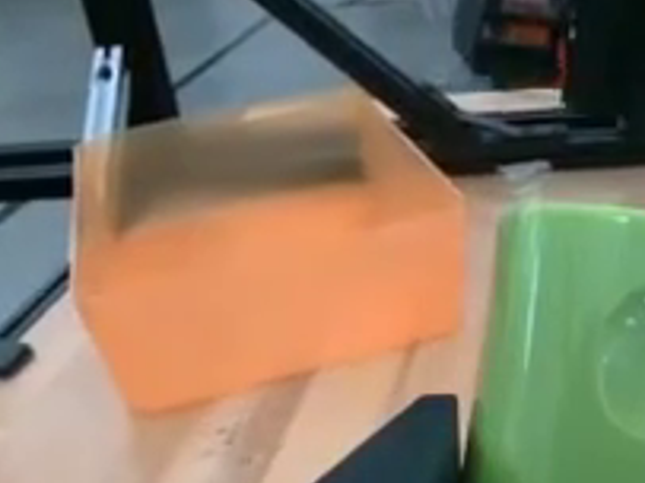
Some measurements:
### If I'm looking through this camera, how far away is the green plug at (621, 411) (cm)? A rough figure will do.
9 cm

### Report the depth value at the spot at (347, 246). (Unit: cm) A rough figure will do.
48 cm

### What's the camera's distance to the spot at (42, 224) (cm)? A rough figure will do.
308 cm

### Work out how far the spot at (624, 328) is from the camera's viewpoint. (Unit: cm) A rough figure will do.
9 cm

